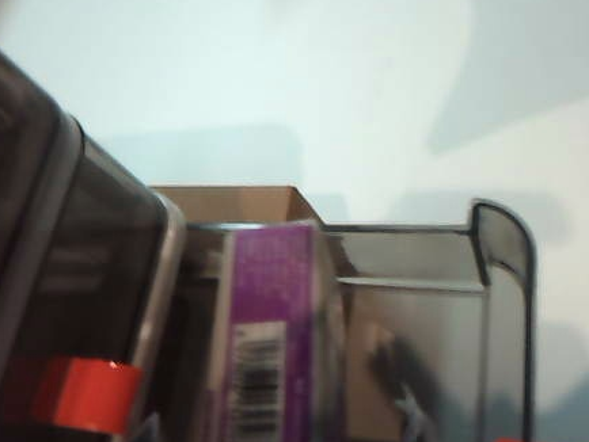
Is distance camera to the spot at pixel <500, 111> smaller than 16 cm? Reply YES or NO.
NO.
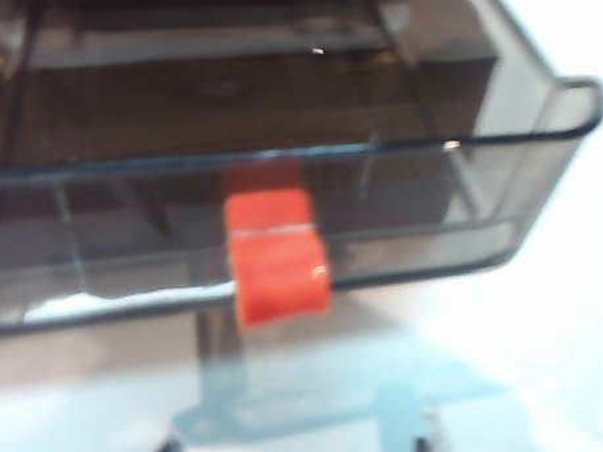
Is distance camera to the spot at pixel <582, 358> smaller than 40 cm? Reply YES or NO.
YES.
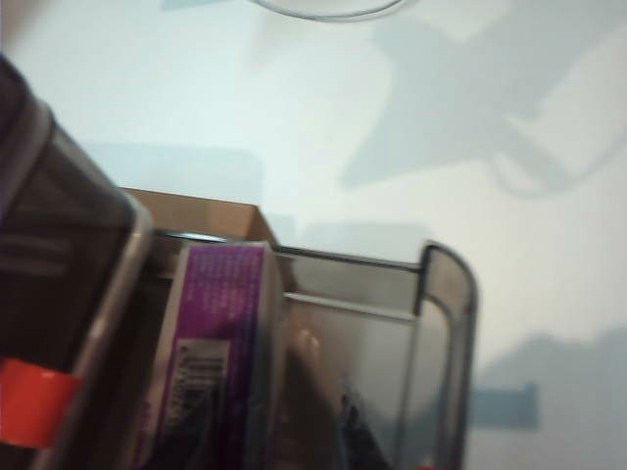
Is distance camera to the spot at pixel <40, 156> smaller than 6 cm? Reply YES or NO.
NO.
